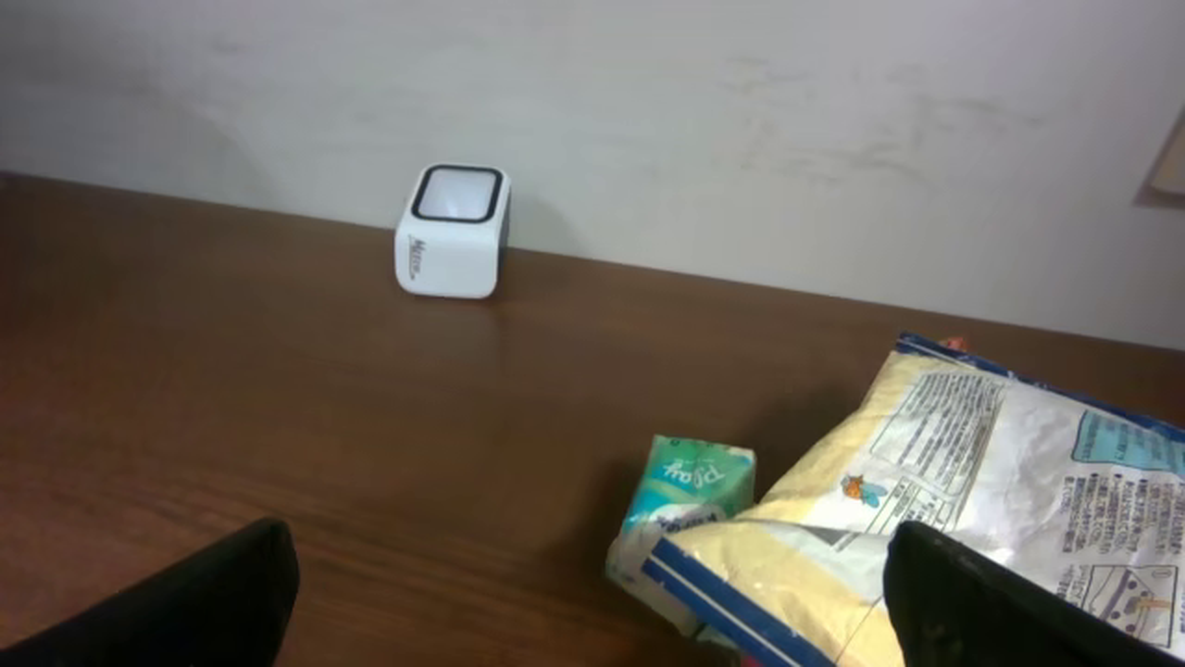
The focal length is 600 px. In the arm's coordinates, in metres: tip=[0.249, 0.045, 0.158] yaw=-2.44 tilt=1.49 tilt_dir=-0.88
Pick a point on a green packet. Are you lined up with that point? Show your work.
Green packet: at (689, 491)
Spot straight below the gripper: below the picture
Error right in the picture ≈ 0.053 m
Error up in the picture ≈ 0.134 m
Picture right, in the arm's axes = (cos(yaw), sin(yaw)) = (cos(-2.44), sin(-2.44)) = (-0.764, -0.645)
Picture up, in the arm's axes = (-sin(yaw), cos(yaw)) = (0.645, -0.764)
Move = error right × picture right + error up × picture up = 0.053 × (-0.764, -0.645) + 0.134 × (0.645, -0.764) = (0.046, -0.137) m
Target = tip + move = (0.249, 0.045) + (0.046, -0.137) = (0.295, -0.092) m
Distance to move = √(0.046² + (-0.137)²) = 0.145 m
Lined up (within 0.02 m)? 0.145 ≥ 0.02, so no
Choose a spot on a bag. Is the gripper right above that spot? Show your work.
Bag: at (963, 501)
Spot straight below the gripper: below the picture
Error right in the picture ≈ 0.147 m
Error up in the picture ≈ 0.100 m
Picture right, in the arm's axes = (cos(yaw), sin(yaw)) = (cos(-2.44), sin(-2.44)) = (-0.764, -0.645)
Picture up, in the arm's axes = (-sin(yaw), cos(yaw)) = (0.645, -0.764)
Move = error right × picture right + error up × picture up = 0.147 × (-0.764, -0.645) + 0.100 × (0.645, -0.764) = (-0.048, -0.171) m
Target = tip + move = (0.249, 0.045) + (-0.048, -0.171) = (0.201, -0.126) m
Distance to move = √((-0.048)² + (-0.171)²) = 0.178 m
Lined up (within 0.02 m)? 0.178 ≥ 0.02, so no
